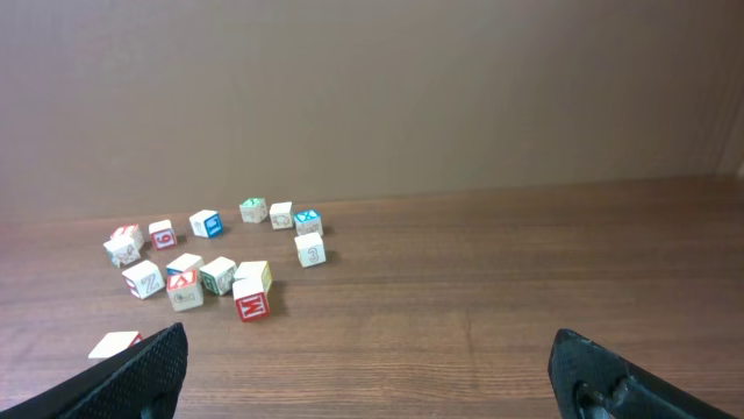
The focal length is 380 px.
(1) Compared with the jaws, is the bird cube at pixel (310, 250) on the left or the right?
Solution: left
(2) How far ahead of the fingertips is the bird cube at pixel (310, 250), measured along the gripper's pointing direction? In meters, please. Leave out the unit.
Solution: 0.324
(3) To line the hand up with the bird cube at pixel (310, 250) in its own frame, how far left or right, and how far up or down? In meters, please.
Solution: left: 0.072; down: 0.166
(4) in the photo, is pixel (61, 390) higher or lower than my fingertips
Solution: lower
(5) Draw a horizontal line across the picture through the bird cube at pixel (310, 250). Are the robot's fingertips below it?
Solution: yes
